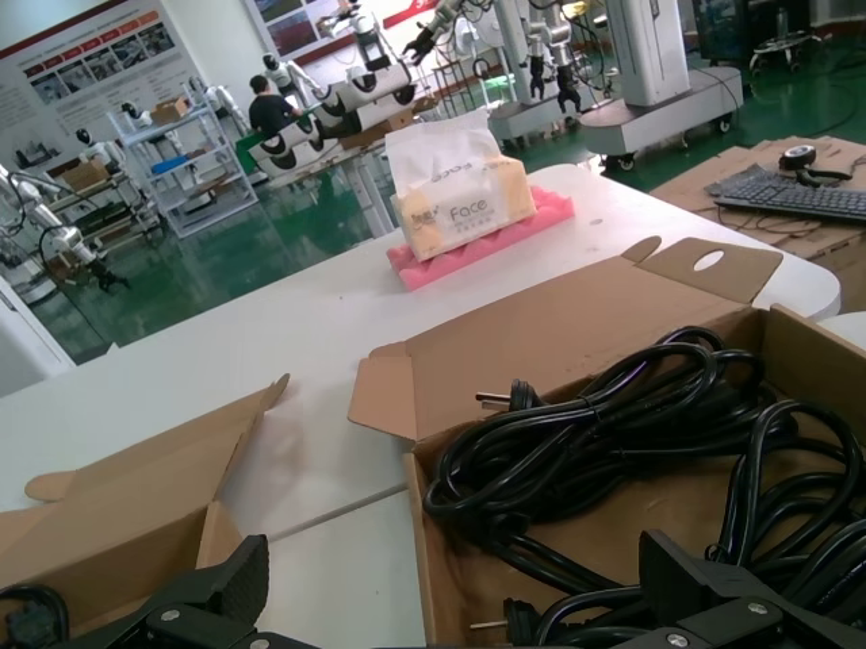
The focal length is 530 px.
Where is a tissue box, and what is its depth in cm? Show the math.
Position in the image: (474, 199)
Edges: (401, 229), (527, 178)
Apparent size = sqrt((527 - 401)^2 + (229 - 178)^2) = 136 px
Actual size ≈ 16.1 cm
Distance from the camera = focal length * actual size / apparent size = 530 * 16.1 / 136 = 62.7 cm
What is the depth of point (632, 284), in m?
0.435
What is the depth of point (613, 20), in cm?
242.6
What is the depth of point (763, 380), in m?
0.341
